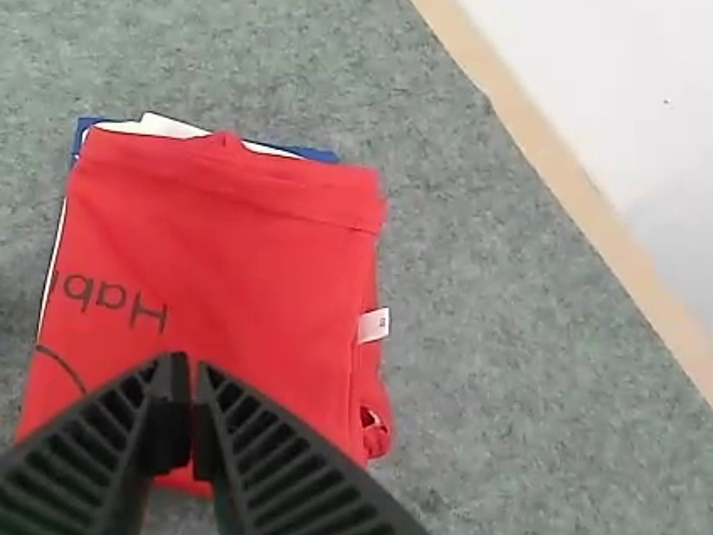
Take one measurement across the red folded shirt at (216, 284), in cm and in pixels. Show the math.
Physical size ~ 15.1 cm
Edge pixels: (48, 271), (375, 298)
Size in pixels = sqrt((375 - 48)**2 + (298 - 271)**2) = 328 px
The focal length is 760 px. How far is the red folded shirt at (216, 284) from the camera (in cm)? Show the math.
Distance = focal length * physical size / size in pixels = 760 * 15.1 / 328 = 35.0 cm
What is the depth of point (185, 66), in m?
0.46
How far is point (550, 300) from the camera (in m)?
0.46
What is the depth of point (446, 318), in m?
0.43
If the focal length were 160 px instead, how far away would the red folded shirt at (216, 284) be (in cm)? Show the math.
Distance = focal length * physical size / size in pixels = 160 * 15.1 / 328 = 7.4 cm
